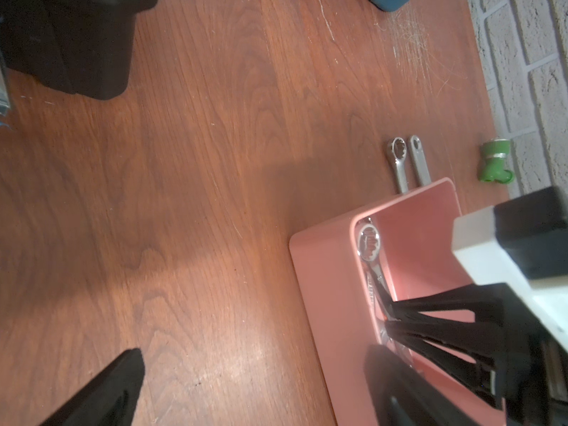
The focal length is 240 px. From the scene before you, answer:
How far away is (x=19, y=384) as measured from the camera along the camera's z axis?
4.58 inches

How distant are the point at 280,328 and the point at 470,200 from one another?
44.4 centimetres

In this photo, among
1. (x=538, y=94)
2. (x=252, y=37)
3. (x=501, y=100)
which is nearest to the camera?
(x=252, y=37)

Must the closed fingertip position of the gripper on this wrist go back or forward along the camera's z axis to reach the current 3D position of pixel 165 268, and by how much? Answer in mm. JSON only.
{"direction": "forward", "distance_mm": 73}

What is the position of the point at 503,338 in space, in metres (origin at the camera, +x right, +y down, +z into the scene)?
(0.151, 0.081, 0.182)

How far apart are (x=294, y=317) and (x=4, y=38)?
0.254 metres

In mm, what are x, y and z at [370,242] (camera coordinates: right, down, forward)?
(100, 33, 294)

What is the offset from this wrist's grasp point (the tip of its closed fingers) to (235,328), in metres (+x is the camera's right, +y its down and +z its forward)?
(-0.031, 0.038, 0.098)

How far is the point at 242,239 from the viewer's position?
20.5cm

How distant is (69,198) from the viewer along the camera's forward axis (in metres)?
0.139

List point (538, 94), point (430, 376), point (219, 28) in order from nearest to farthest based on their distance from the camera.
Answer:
point (219, 28) → point (430, 376) → point (538, 94)

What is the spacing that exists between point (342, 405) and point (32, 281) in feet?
0.843

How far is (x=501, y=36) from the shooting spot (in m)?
0.592

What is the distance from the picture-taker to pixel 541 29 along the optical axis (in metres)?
0.551

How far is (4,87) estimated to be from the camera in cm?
10.1

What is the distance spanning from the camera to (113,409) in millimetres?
67

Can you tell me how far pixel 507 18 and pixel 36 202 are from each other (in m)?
0.869

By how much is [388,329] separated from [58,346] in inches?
10.56

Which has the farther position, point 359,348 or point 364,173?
point 364,173

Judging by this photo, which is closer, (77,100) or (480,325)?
(77,100)

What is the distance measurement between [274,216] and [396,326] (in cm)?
15.1

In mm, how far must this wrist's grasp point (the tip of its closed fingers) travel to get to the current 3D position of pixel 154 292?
106

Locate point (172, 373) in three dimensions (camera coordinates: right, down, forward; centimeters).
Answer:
(-8.0, 10.8, 16.2)

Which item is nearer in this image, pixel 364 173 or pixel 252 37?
pixel 252 37

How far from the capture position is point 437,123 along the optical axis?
437mm

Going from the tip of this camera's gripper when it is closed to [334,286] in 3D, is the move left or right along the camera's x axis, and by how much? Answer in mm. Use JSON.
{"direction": "right", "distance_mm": 48}

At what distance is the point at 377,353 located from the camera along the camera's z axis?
0.089 metres
